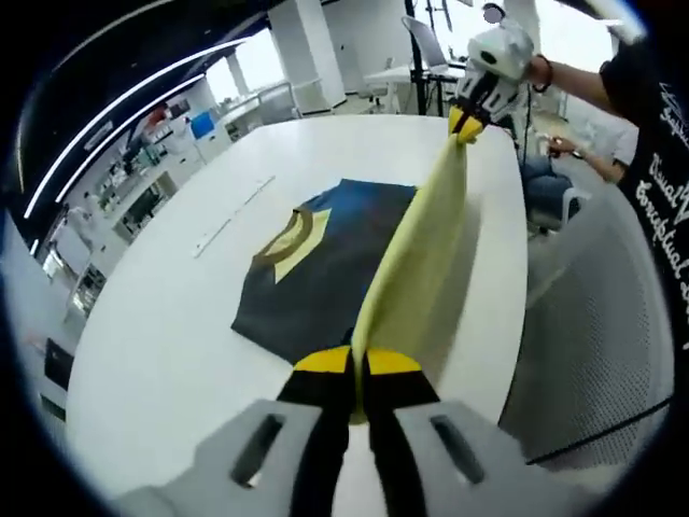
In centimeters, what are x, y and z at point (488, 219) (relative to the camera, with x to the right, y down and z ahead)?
(21.3, -6.0, 31.6)

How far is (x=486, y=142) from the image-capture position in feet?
1.554

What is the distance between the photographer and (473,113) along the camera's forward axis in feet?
0.775

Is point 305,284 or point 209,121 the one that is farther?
point 209,121

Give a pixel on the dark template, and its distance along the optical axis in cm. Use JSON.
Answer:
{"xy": [323, 269], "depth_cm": 31.3}

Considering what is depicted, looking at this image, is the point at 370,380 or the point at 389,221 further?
the point at 389,221

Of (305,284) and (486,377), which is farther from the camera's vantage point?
(305,284)

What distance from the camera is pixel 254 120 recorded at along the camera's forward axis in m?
2.444

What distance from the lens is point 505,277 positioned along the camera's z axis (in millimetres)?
252

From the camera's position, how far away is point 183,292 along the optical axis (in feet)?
1.189

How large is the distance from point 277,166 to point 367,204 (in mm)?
365

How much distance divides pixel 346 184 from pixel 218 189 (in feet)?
1.528

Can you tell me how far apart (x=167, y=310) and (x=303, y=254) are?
0.323 metres

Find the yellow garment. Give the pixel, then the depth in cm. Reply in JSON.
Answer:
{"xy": [415, 259], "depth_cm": 16.9}

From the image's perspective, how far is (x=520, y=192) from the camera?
1.114 ft

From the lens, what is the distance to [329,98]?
338.2 cm

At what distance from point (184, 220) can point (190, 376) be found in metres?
0.505

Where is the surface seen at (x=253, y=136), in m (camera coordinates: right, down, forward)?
(-0.495, -0.595, 0.938)

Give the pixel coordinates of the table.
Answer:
(162, 355)

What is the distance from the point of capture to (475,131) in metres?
0.244
